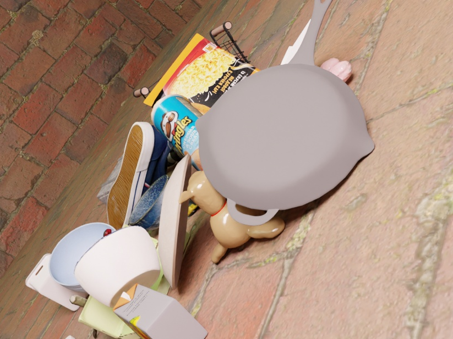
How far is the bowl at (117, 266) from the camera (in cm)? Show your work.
Endpoints: (80, 285), (155, 246)
Actual span: about 11.6 cm
Apparent span = sqrt((155 - 80)^2 + (285 - 246)^2) = 85 px
Focal length: about 510 px
Depth = focal length * actual span / apparent span = 510 * 11.6 / 85 = 69.6 cm
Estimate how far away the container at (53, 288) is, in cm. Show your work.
Endpoints: (37, 263), (76, 311)
Actual span: about 12.9 cm
Apparent span = sqrt((76 - 37)^2 + (311 - 263)^2) = 62 px
Depth = focal length * actual span / apparent span = 510 * 12.9 / 62 = 106.1 cm
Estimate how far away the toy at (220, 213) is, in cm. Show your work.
Endpoints: (189, 178), (280, 233)
Actual span: about 13.3 cm
Apparent span = sqrt((280 - 189)^2 + (233 - 178)^2) = 106 px
Depth = focal length * actual span / apparent span = 510 * 13.3 / 106 = 64.0 cm
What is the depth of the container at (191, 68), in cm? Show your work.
Endpoints: (134, 96), (230, 21)
Actual span: about 26.7 cm
Apparent span = sqrt((230 - 134)^2 + (96 - 21)^2) = 122 px
Depth = focal length * actual span / apparent span = 510 * 26.7 / 122 = 111.6 cm
